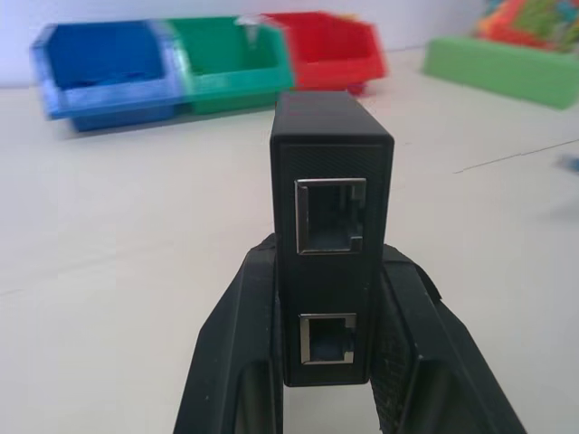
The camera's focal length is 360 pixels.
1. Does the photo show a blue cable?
No
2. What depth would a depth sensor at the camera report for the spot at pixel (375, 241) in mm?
68mm
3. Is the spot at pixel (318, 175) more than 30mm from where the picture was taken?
Yes
